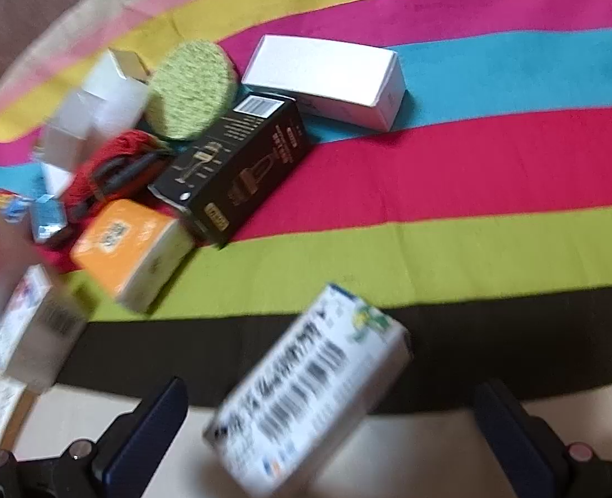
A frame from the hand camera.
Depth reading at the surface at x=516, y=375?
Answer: 9.8 cm
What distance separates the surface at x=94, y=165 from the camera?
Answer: 19.0 cm
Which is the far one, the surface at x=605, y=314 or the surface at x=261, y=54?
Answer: the surface at x=261, y=54
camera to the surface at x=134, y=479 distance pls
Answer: 6.6 cm
